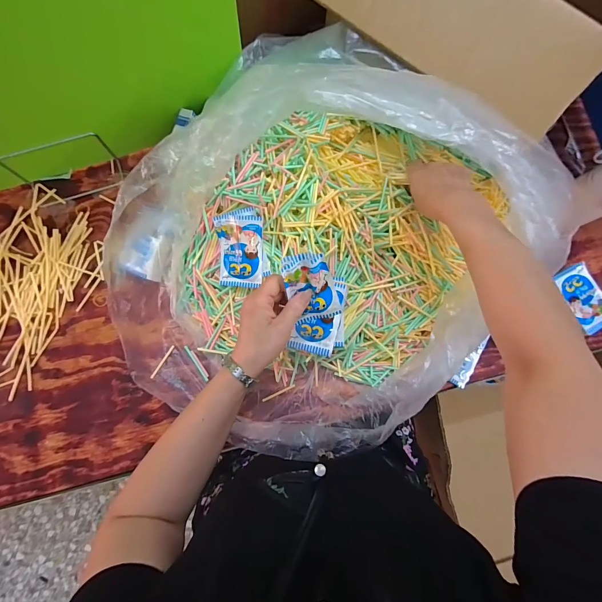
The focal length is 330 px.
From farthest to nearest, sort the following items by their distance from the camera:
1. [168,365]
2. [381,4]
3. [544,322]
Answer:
[168,365]
[381,4]
[544,322]

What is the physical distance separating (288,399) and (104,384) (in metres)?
0.292

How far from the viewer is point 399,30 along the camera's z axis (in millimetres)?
403

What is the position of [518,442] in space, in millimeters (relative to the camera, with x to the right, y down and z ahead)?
(184, 120, 278)

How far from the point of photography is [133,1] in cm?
63.0

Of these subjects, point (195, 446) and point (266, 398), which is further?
point (266, 398)

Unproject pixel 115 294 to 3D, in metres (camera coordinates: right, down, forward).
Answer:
(-0.262, -0.009, 0.462)

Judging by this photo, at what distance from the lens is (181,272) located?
1.665 feet

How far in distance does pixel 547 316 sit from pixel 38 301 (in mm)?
673

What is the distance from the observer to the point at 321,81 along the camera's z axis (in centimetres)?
32.0

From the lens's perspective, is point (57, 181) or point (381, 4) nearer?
point (381, 4)

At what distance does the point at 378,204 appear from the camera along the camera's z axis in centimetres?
48.4

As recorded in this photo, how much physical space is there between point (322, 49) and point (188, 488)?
0.537 m

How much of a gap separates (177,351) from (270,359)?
0.732ft

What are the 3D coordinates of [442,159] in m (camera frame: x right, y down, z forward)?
(0.220, -0.221, 0.511)

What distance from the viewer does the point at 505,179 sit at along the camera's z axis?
1.083 feet

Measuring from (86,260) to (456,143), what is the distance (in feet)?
1.844

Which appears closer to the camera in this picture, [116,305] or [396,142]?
[116,305]

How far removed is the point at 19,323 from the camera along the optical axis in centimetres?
51.2

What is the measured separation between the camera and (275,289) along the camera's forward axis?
379mm

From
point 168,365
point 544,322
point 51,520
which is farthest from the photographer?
point 51,520

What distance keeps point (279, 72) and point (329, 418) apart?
1.419 feet

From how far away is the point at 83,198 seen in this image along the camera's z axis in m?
0.560
